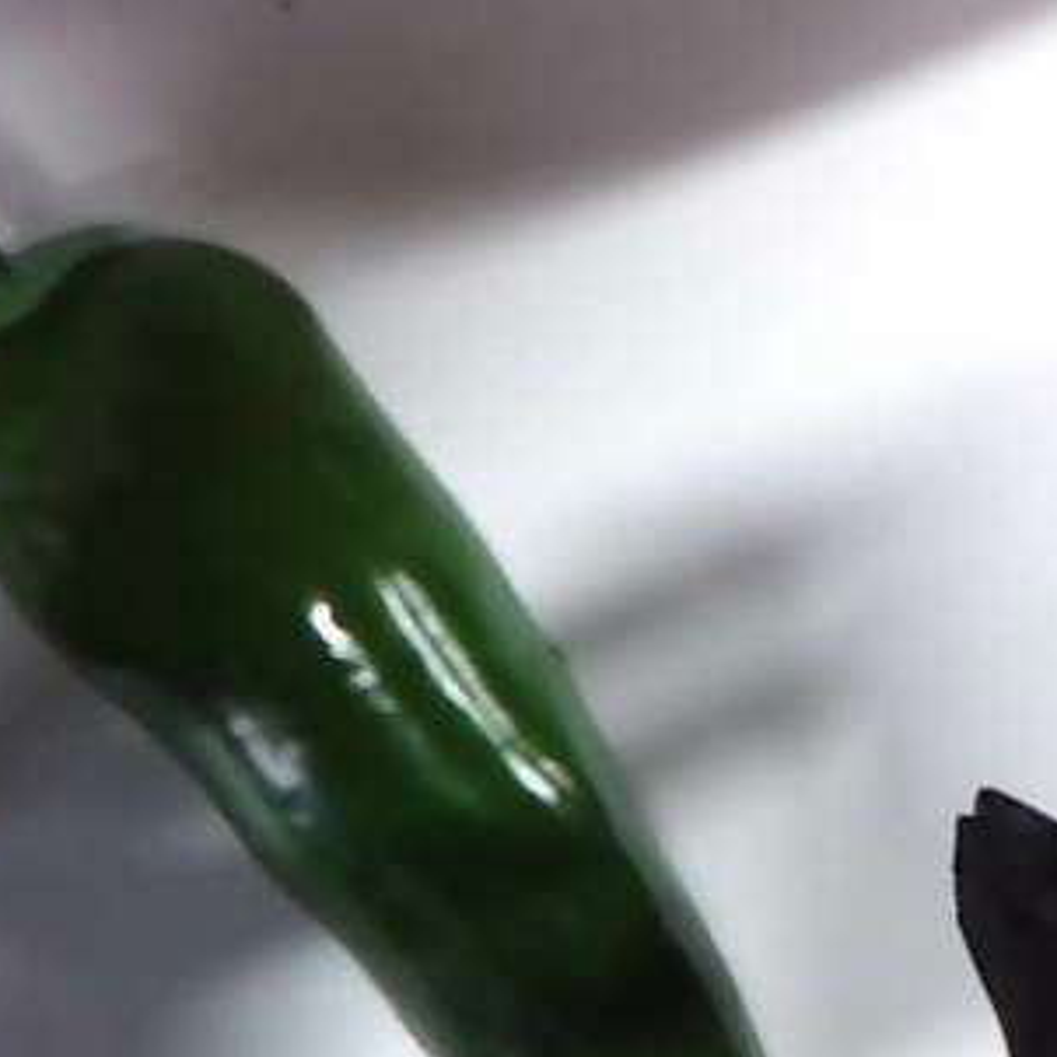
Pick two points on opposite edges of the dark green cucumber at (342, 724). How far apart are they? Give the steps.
True size ~ 2.8 cm
Endpoints: (221, 814), (517, 596)
Apparent size = sqrt((517 - 221)**2 + (814 - 596)**2) = 368 px
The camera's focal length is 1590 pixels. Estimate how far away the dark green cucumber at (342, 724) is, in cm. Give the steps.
Depth = focal length * true size / apparent size = 1590 * 2.8 / 368 = 12.1 cm
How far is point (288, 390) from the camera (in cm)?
11.8
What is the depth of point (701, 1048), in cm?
12.5
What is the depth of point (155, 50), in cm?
14.4
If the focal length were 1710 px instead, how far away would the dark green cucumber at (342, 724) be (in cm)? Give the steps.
Depth = focal length * true size / apparent size = 1710 * 2.8 / 368 = 13.0 cm
